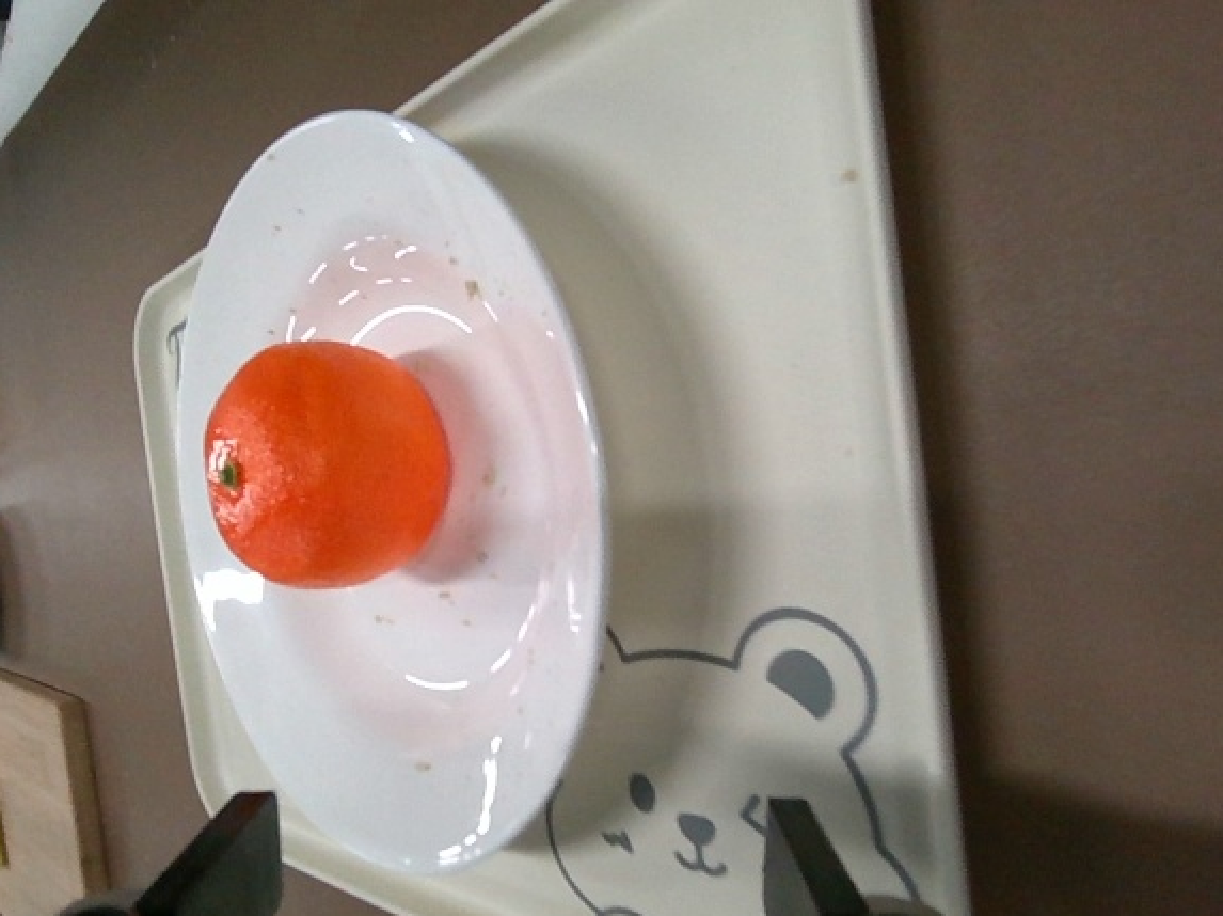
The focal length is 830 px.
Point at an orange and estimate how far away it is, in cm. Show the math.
Position in the image: (325, 438)
Edge pixels: (205, 464), (449, 464)
Size in pixels = 449 − 205 = 244 px
Actual size ≈ 6.5 cm
Distance = focal length × actual size / size in pixels = 830 × 6.5 / 244 = 22.1 cm
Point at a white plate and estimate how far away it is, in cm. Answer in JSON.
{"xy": [410, 703], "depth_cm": 26.8}
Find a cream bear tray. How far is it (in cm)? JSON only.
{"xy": [679, 148], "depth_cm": 19.4}
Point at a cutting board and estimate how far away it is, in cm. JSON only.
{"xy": [35, 724], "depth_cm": 61.2}
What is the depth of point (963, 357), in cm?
15.9
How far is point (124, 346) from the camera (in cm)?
45.0
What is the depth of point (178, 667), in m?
0.418
